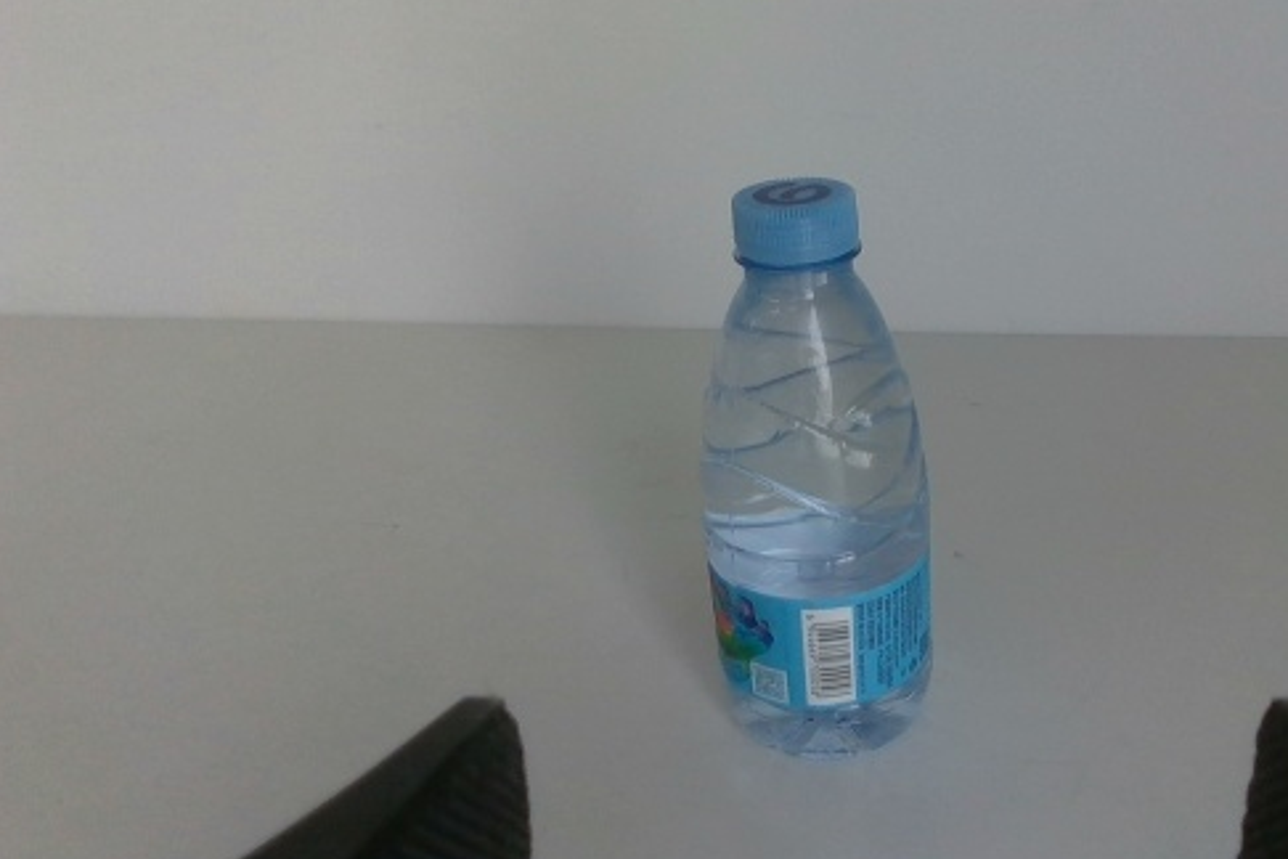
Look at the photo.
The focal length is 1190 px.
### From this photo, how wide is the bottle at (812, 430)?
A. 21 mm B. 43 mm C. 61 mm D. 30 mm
C

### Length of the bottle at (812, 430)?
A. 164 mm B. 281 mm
A

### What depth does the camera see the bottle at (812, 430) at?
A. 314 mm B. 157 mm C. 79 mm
A

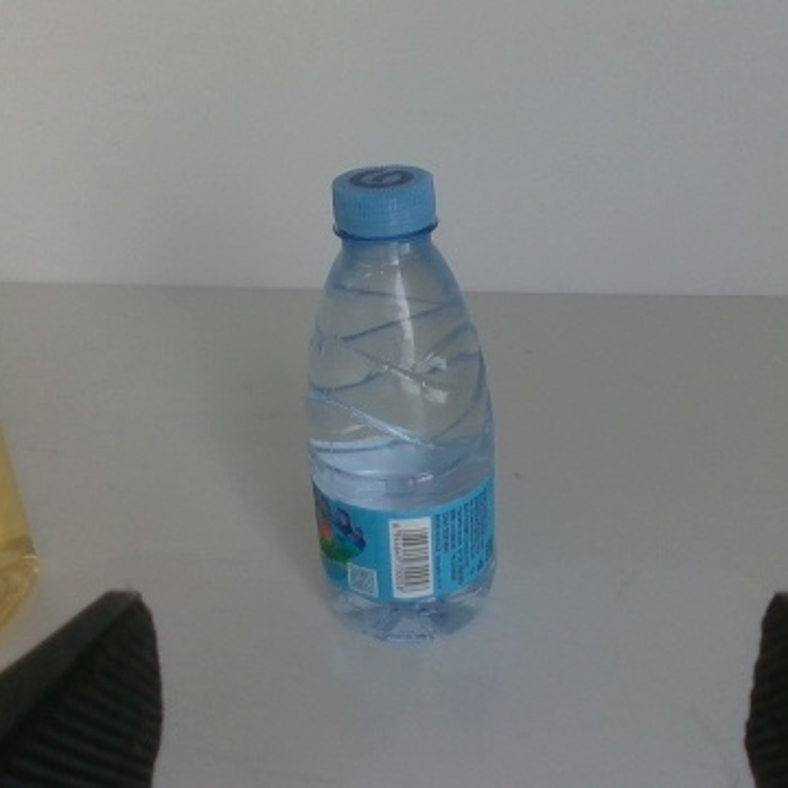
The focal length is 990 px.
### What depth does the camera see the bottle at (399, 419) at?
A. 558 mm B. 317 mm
B

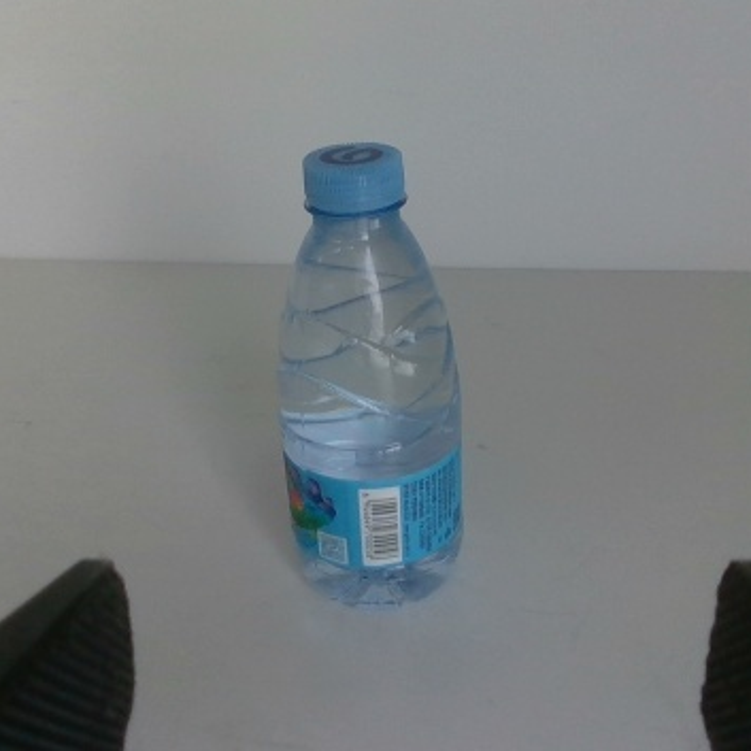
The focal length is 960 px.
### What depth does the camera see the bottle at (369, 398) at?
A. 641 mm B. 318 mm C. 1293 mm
B

